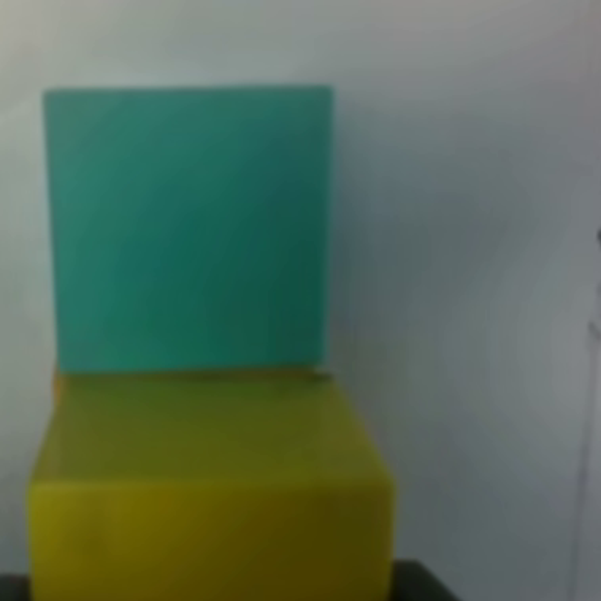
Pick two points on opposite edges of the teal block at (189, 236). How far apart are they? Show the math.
Physical size ≈ 4.4 cm
Opposite edges: (187, 88), (192, 367)
Size in the image = √((192 - 187)² + (367 - 88)²) = 279 px
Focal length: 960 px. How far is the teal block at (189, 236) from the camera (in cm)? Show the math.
Depth = focal length × physical size / size in the image = 960 × 4.4 / 279 = 15.1 cm
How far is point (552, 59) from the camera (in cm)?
17.7
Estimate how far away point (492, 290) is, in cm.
18.8
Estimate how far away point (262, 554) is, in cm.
11.7
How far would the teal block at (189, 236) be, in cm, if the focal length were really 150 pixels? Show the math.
Depth = focal length × physical size / size in the image = 150 × 4.4 / 279 = 2.4 cm
